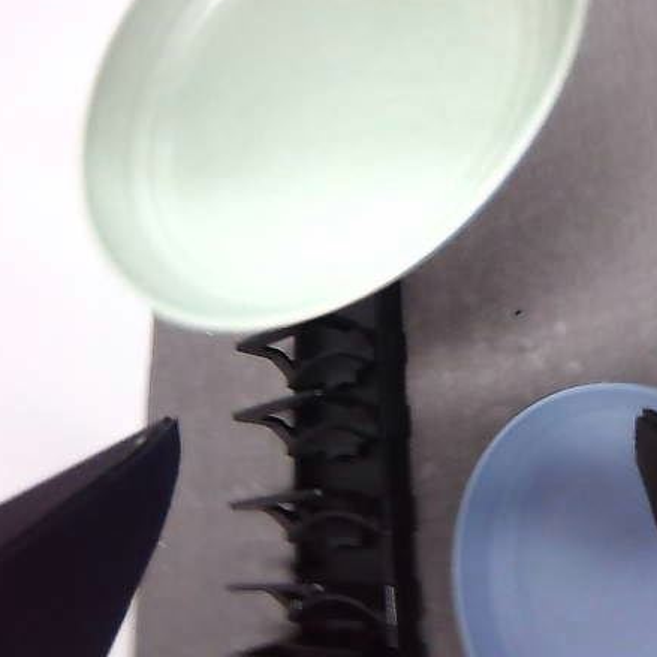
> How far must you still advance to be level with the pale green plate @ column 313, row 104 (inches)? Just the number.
7.5
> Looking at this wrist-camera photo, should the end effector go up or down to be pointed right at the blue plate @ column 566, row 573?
down
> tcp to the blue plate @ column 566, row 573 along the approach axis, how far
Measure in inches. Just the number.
7.1
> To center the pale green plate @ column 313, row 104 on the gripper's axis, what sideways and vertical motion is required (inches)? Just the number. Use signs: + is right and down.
-1.6, -1.9
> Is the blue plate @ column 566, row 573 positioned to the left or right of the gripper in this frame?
right
